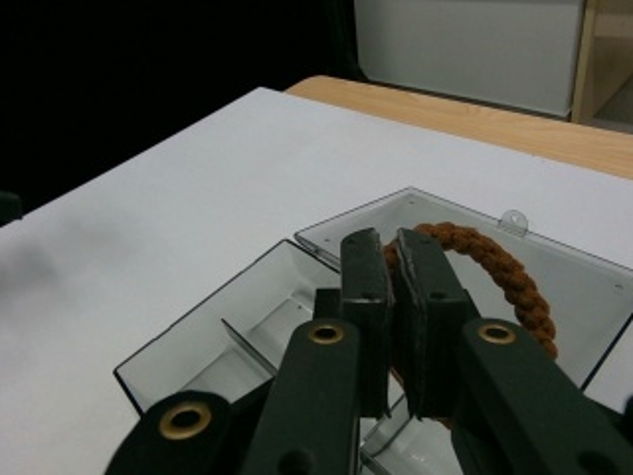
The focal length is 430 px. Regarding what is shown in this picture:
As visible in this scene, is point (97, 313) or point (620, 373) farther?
point (97, 313)

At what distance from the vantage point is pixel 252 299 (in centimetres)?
27.4

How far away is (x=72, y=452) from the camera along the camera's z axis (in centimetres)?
25.2

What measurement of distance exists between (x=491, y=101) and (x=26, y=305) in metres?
1.474

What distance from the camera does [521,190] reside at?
31.8cm

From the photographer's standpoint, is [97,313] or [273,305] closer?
[273,305]

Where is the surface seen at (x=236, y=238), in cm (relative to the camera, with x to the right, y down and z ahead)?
(-6.6, 0.1, 36.6)

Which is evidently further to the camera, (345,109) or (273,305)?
(345,109)

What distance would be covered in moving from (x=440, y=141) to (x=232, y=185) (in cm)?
20.6

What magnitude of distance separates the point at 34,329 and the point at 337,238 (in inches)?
9.45

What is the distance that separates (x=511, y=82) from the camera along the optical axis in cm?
136.0

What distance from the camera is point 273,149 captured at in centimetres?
46.8

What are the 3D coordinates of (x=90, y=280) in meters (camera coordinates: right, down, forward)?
(-0.188, 0.036, 0.373)

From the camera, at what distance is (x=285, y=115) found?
0.524 meters

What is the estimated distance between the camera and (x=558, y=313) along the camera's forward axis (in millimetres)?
234

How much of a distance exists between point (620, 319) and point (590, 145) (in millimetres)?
212

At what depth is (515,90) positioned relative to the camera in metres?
1.368
